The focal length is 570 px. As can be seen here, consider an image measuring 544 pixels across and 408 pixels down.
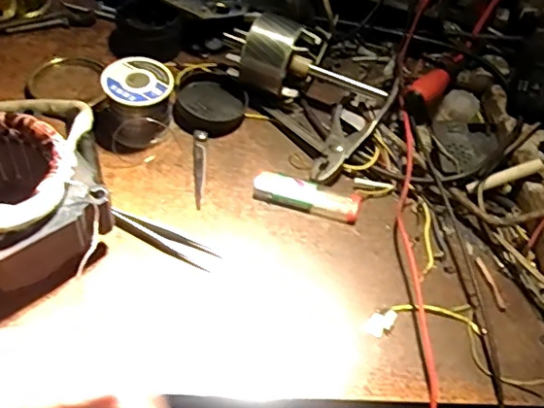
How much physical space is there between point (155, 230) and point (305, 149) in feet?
0.482

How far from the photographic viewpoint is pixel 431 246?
43.8 cm

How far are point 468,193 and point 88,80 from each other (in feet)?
1.110

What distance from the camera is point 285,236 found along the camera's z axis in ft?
1.410

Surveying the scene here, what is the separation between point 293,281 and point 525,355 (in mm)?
169

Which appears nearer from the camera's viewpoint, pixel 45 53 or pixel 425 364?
pixel 425 364

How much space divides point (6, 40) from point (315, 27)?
28.8 cm

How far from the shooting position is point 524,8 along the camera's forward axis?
1.873ft

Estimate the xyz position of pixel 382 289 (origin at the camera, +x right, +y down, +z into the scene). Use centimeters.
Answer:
(7.9, 6.1, 40.8)

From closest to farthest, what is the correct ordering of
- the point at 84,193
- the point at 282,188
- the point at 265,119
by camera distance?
the point at 84,193
the point at 282,188
the point at 265,119

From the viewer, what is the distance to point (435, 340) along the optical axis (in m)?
0.389

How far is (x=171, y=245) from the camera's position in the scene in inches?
16.08

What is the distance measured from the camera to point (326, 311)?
1.303 feet

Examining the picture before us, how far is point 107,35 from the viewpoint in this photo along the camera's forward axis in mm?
543

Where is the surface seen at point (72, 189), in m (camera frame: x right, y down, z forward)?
(-0.123, -0.009, 0.358)

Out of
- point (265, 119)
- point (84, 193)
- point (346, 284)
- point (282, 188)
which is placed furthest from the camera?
point (265, 119)

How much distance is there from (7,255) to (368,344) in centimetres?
23.3

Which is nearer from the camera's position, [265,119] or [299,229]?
[299,229]

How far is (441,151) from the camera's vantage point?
18.61 inches

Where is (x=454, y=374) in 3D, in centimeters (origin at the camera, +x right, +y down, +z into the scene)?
(12.2, 11.4, 37.9)

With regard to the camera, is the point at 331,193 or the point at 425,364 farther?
the point at 331,193

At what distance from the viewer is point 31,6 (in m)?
0.564

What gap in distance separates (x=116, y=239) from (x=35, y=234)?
0.079m
